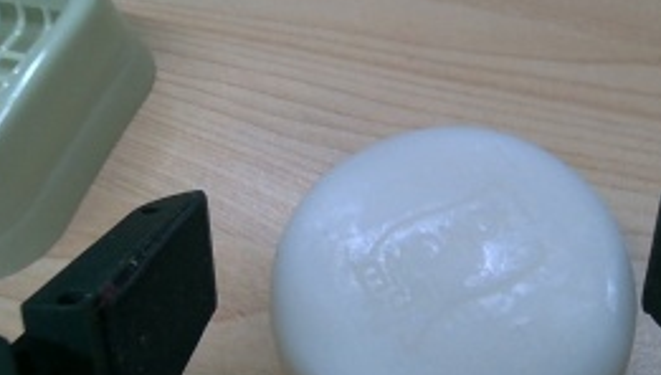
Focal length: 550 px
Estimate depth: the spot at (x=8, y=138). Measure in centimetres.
about 13.4 centimetres
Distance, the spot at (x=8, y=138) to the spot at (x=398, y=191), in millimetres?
about 93 millimetres
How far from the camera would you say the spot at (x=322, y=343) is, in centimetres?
about 9.0 centimetres
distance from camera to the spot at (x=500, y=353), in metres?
about 0.085 metres
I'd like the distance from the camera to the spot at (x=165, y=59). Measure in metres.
about 0.182 metres
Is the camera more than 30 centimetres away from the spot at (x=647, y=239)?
no
